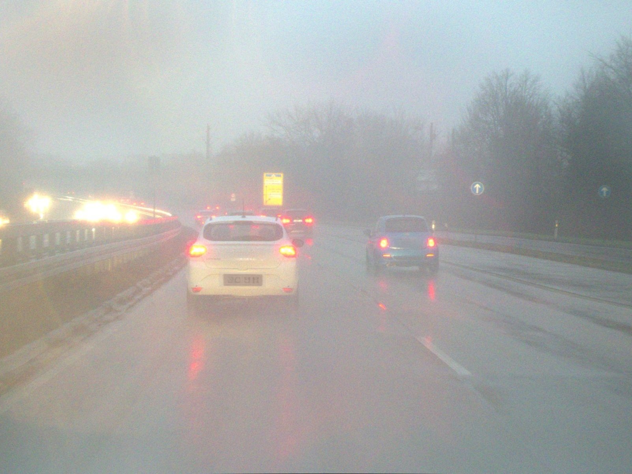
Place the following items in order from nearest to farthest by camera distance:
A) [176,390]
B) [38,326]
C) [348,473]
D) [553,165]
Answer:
[348,473] < [38,326] < [176,390] < [553,165]

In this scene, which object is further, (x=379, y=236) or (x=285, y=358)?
(x=379, y=236)

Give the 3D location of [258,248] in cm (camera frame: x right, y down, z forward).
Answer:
(-83, 17, 1953)

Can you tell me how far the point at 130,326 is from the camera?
19286 mm

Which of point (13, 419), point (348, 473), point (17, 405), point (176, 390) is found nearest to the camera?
point (348, 473)

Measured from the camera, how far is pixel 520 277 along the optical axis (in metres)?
63.1

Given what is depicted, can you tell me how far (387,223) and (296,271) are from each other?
13611 mm

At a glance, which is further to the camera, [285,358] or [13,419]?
[285,358]

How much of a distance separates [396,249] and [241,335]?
545 inches

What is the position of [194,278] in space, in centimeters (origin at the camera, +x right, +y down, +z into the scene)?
(-175, 60, 1947)

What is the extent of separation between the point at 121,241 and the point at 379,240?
20.4 ft

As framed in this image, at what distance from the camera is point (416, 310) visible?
108ft

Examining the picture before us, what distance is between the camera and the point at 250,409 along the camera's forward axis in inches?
763

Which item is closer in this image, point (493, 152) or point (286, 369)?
point (286, 369)

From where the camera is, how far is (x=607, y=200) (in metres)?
64.2

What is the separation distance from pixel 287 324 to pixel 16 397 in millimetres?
8560

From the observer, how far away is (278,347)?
63.9 ft

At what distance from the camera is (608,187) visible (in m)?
64.3

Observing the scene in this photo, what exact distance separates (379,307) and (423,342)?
137 cm

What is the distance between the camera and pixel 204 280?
19.5 metres

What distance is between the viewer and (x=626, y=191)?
211ft

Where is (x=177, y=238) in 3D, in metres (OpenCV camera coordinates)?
(-1.99, 0.03, 19.45)

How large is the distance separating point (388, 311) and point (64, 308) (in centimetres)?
1404
